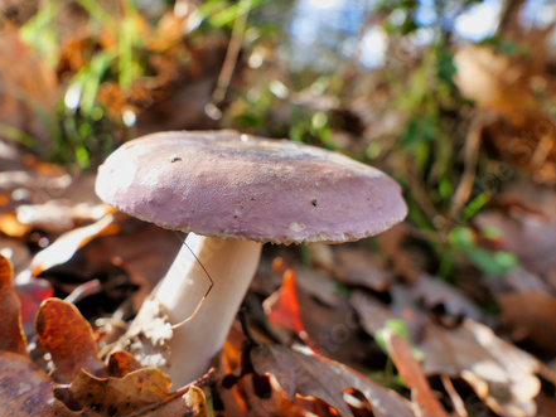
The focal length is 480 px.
1. What distance is the white mushroom stem at (189, 295) from the camera at? Roughly is fine.
15 cm
2. Tell me how far into the scene the orange leaf at (67, 339) sits, measured from the camera. Roughly is fine.
13 cm
3. does the fallen oak leaf at (68, 245) exceed 10 cm in distance from the camera
yes
4. Between the spot at (1, 233) and the spot at (218, 291), which is further from where the shot was taken?
the spot at (1, 233)
5. Quick one: depth of the spot at (320, 300)? Roughly is fine.
22 cm
6. Quick sanity check: the spot at (293, 190) more than 20 cm out from the camera?
no
